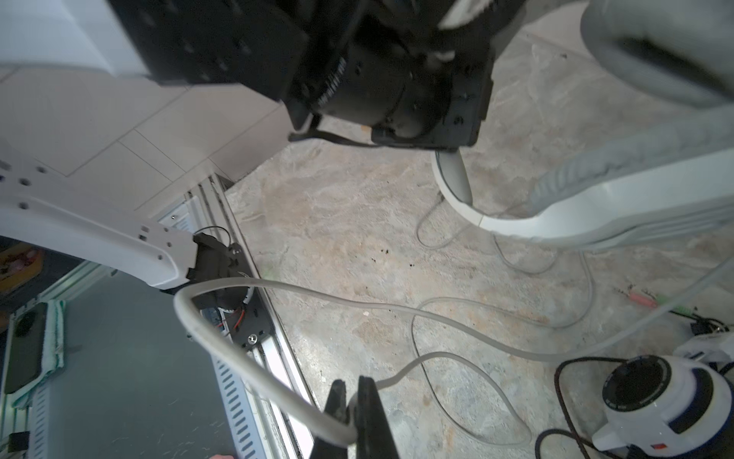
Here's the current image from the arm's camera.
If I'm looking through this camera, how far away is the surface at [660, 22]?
About 13.6 cm
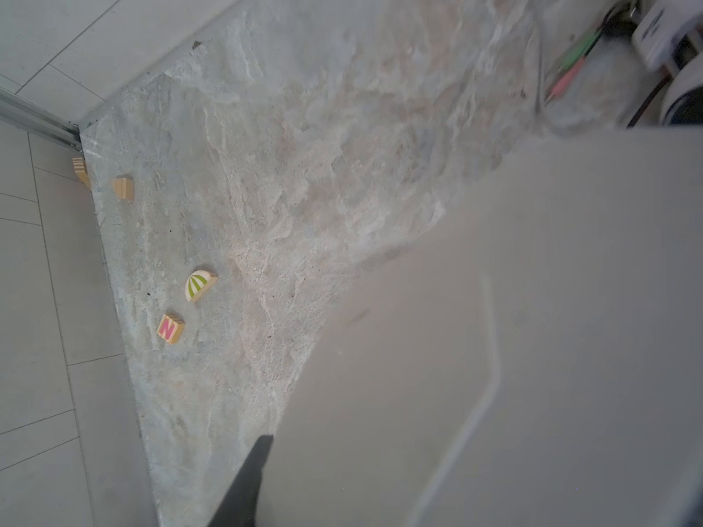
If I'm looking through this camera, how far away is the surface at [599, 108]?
About 32.4 cm
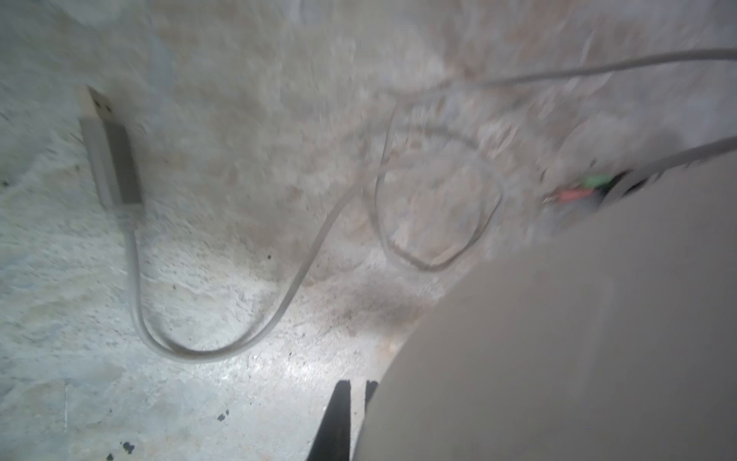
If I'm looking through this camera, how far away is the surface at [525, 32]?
About 18.0 cm
